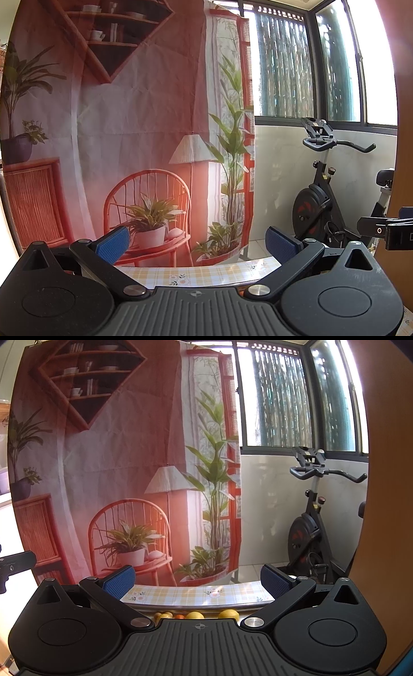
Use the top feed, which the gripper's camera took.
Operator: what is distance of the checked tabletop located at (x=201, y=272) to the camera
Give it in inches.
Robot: 25.6in
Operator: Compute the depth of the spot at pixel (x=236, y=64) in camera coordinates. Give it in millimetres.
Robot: 1064mm
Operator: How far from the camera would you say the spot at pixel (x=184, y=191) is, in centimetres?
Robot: 92.1cm
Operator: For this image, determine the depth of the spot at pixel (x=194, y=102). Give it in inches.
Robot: 35.4in
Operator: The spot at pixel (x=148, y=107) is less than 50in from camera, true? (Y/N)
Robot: Y
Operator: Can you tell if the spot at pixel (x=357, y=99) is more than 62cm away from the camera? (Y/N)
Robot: Y
